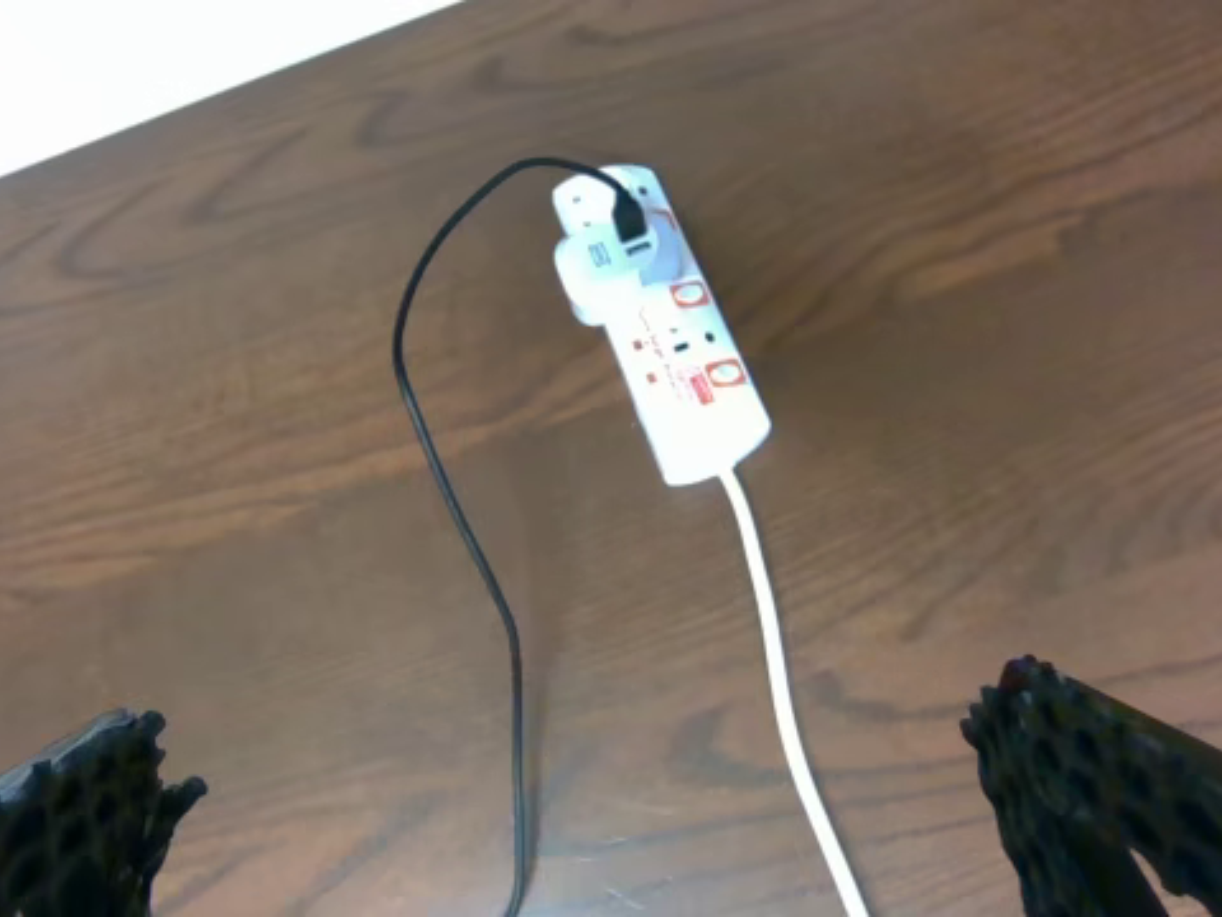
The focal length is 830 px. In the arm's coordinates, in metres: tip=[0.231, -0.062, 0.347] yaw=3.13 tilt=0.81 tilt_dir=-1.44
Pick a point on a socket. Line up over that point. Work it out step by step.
Socket: pixel (675, 357)
Where the gripper would land: (651, 774)
Offset right in the picture: about 0.024 m
Offset up in the picture: about 0.221 m
Picture right, in the arm's axes = (cos(yaw), sin(yaw)) = (cos(3.13), sin(3.13)) = (-1.000, 0.012)
Picture up, in the arm's axes = (-sin(yaw), cos(yaw)) = (-0.012, -1.000)
Move = offset right * picture right + offset up * picture up = 0.024 * (-1.000, 0.012) + 0.221 * (-0.012, -1.000) = (-0.027, -0.221) m
Goal = tip + move = (0.231, -0.062) + (-0.027, -0.221) = (0.204, -0.283) m
Distance to move = sqrt((-0.027)^2 + (-0.221)^2) = 0.223 m
Lined up before the move (within 0.02 m)? 0.223 >= 0.02, so no
